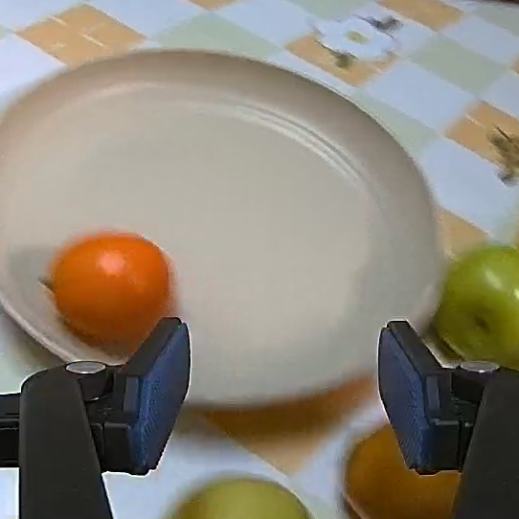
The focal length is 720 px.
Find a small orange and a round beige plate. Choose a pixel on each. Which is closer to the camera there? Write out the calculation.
Small orange: pixel (107, 282), depth ≈ 23.3 cm
Round beige plate: pixel (288, 213), depth ≈ 31.7 cm
Compare the depths: 23.3 < 31.7
Answer: small orange
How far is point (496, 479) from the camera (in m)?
0.07
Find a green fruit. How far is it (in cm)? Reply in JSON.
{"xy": [490, 316], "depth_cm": 25.8}
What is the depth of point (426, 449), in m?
0.10
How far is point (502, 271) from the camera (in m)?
0.26
